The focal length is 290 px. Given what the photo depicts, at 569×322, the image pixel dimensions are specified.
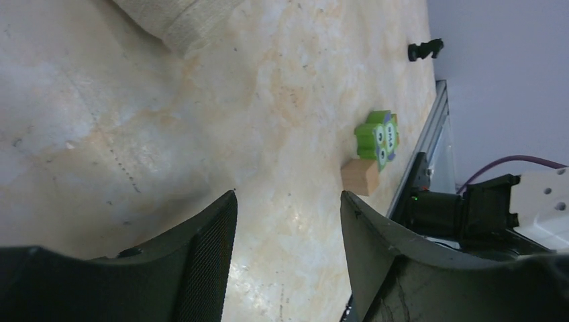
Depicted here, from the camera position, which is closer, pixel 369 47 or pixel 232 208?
pixel 232 208

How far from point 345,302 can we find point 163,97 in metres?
0.26

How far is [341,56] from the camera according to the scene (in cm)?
25.2

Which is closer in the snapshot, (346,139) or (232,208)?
(232,208)

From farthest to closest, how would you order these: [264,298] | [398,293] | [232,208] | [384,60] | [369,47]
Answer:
[384,60] > [369,47] > [264,298] > [232,208] > [398,293]

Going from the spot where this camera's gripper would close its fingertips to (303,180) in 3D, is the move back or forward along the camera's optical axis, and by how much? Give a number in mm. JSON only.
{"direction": "forward", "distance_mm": 69}

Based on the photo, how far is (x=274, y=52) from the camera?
185 millimetres

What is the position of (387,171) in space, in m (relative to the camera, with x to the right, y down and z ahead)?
(0.121, 0.013, 0.358)

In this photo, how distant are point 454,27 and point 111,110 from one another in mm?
577

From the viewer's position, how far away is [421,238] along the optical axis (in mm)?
88

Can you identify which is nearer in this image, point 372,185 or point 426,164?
point 372,185

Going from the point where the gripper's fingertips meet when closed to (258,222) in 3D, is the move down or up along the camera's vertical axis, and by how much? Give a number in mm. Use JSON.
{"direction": "down", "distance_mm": 19}

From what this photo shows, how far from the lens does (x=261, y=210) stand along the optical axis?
0.604 feet

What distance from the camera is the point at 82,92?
105mm

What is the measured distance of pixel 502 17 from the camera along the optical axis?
0.47m

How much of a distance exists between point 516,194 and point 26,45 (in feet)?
1.27

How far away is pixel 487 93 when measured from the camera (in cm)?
55.5

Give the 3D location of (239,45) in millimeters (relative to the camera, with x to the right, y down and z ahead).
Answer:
(-28, -65, 163)

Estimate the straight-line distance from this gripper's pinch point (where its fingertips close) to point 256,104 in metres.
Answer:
0.06

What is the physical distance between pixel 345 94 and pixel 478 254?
23.8cm

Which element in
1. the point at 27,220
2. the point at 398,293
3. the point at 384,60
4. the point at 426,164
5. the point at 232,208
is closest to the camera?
the point at 398,293

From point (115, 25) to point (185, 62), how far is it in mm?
32

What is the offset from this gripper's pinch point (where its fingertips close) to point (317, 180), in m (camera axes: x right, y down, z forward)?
(0.022, -0.004, 0.084)

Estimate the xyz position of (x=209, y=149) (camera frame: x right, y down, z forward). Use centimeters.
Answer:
(-4.2, -0.6, 15.1)

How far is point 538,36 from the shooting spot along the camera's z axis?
1.513 ft

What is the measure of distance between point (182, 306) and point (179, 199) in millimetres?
72

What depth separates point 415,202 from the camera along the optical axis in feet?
1.28
